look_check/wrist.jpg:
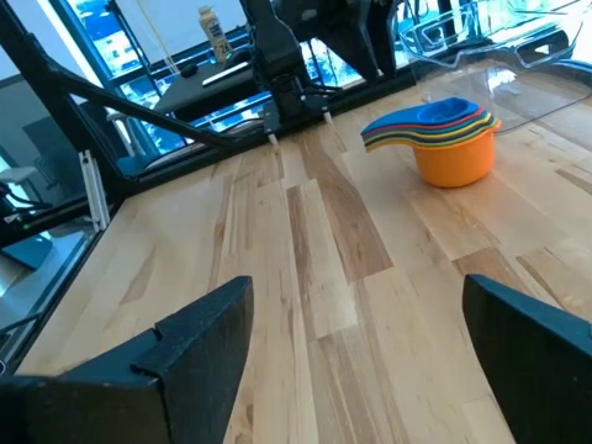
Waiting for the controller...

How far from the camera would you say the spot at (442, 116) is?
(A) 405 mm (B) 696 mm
(A)

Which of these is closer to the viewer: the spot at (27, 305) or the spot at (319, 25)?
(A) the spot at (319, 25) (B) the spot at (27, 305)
(A)

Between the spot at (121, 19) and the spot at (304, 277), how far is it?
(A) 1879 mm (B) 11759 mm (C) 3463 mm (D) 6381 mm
(C)

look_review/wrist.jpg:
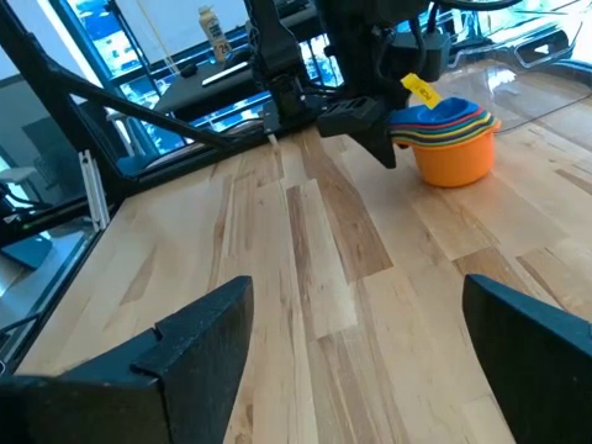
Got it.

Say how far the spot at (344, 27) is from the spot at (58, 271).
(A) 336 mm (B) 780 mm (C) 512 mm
(C)

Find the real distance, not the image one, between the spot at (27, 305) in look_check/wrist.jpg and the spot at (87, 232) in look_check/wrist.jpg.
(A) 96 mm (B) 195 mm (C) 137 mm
(B)

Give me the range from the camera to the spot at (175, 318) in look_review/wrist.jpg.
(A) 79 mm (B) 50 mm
(A)

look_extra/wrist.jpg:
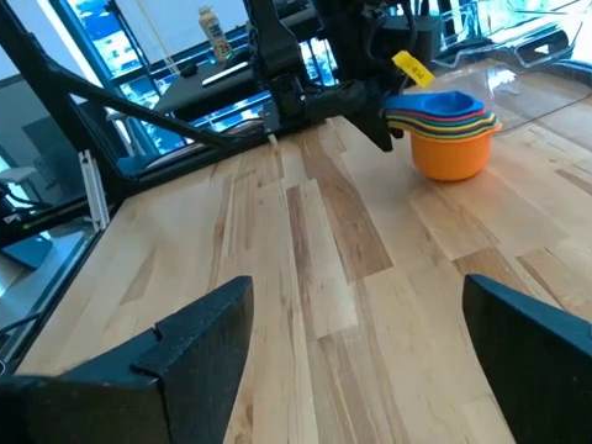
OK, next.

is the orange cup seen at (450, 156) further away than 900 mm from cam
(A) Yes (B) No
(B)

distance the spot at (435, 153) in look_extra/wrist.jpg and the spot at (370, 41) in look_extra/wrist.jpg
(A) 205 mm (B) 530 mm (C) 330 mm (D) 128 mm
(D)

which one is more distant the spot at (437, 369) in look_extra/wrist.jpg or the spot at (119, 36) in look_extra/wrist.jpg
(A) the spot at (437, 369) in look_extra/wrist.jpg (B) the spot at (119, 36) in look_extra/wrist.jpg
(B)

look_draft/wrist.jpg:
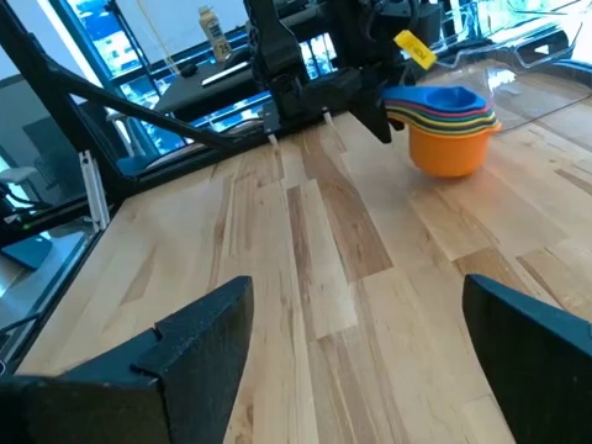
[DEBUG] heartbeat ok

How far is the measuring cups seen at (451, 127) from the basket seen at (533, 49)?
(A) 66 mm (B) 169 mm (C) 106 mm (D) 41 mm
(B)

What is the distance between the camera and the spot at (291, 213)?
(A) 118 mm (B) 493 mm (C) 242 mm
(B)

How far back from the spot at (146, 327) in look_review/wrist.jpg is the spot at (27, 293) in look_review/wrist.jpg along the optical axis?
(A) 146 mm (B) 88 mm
(A)

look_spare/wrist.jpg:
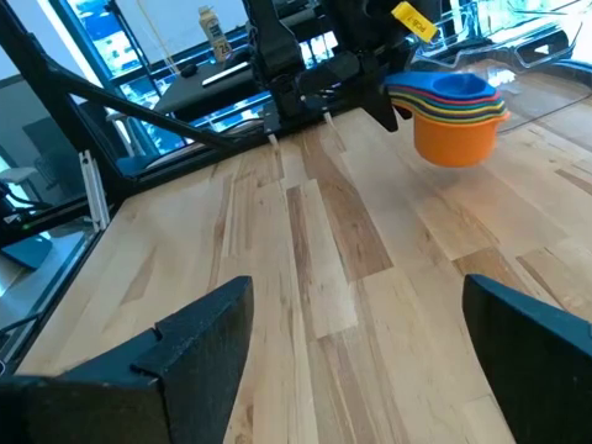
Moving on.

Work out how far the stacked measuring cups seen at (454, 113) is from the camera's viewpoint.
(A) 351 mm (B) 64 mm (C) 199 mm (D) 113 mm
(A)

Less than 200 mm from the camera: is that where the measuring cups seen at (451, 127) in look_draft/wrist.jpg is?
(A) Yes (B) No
(B)

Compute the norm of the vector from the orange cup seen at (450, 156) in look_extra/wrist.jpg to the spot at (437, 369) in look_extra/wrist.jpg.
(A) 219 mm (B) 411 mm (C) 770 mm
(A)

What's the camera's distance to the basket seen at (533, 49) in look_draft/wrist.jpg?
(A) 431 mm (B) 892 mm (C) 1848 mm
(A)

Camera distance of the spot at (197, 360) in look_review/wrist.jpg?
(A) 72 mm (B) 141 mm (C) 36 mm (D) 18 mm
(A)

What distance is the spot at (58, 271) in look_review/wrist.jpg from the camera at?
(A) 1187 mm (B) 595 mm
(B)

